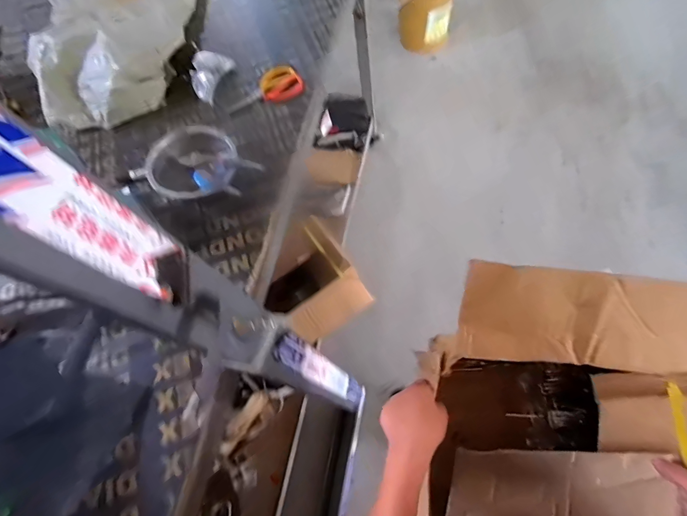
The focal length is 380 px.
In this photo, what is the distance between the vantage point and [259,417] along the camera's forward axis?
4.133 feet

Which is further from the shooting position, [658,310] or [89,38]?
[89,38]

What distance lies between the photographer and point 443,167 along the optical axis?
2005 mm

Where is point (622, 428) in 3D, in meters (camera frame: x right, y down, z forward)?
(0.395, 0.241, 0.500)

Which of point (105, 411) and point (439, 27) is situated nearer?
point (105, 411)

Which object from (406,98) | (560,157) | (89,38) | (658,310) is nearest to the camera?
(658,310)

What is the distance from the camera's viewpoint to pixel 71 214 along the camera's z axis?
0.328 metres

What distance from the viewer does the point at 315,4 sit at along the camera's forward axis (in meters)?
1.145

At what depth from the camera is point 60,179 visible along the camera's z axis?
0.319 meters

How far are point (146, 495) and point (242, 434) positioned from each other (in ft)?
2.113

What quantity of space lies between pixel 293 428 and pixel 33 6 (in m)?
1.575

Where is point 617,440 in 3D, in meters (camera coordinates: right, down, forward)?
(0.384, 0.256, 0.496)

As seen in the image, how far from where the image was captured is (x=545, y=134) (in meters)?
1.809

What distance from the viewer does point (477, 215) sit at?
1.954 metres

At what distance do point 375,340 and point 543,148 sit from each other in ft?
4.163

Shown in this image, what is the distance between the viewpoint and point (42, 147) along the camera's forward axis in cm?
30.5

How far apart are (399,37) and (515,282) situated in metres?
2.285

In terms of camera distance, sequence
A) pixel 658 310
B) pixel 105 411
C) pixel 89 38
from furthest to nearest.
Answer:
pixel 89 38 → pixel 105 411 → pixel 658 310

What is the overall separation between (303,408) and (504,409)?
781 millimetres

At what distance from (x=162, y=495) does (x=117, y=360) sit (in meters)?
0.254

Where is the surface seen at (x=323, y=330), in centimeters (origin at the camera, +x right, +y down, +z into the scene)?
(-6.5, 27.1, 140.4)

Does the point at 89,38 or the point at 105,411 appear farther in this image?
the point at 89,38

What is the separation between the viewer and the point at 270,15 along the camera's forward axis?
1.138m
